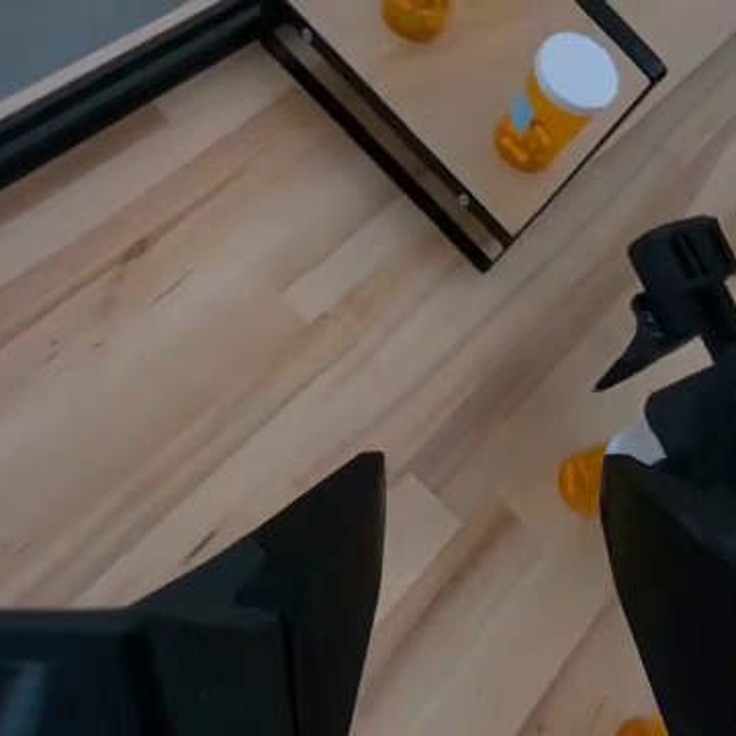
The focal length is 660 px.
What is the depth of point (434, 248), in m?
0.405
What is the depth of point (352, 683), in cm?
8.4
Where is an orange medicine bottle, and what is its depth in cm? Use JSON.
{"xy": [573, 80], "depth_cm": 32.6}
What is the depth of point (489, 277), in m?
0.412
